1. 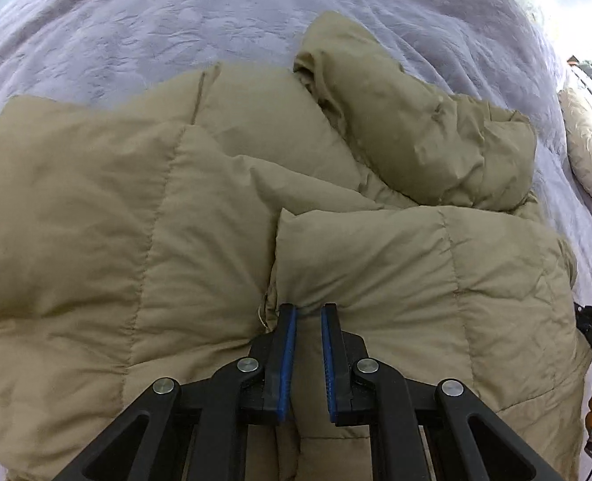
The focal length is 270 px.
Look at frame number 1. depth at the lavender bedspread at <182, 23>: 18.3 centimeters.
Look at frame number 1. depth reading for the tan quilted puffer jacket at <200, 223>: 9.6 centimeters.
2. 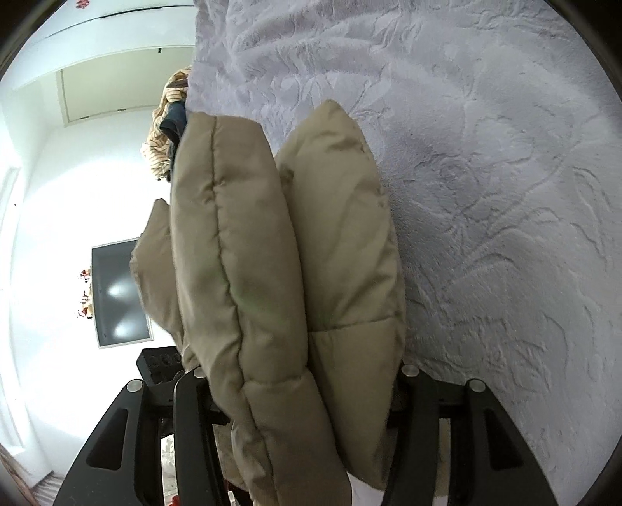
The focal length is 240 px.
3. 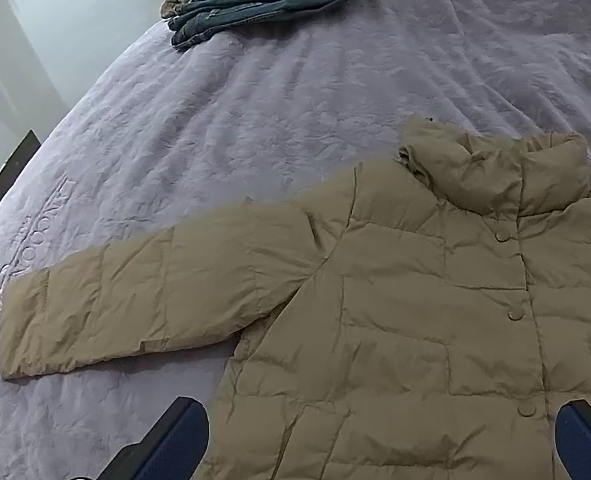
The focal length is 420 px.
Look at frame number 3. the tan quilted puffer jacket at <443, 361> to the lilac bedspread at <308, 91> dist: 48.0 centimeters.
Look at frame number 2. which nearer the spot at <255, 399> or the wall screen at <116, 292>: The spot at <255, 399>.
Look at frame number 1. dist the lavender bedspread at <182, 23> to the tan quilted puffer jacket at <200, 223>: 22.9 centimeters.
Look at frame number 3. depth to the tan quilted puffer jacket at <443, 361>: 32.3 centimeters.
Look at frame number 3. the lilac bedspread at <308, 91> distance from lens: 64.4 centimeters.
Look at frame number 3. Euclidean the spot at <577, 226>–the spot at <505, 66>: 37.9 centimeters.
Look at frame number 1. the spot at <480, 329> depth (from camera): 11.2 centimeters.
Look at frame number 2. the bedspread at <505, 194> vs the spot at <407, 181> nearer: The bedspread at <505, 194>.
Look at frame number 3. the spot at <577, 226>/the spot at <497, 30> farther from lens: The spot at <497, 30>.
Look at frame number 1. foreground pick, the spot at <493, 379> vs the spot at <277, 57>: The spot at <493, 379>.
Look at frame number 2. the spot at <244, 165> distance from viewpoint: 7.7 centimeters.
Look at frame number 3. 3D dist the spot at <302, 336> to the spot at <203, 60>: 60.4 centimeters.
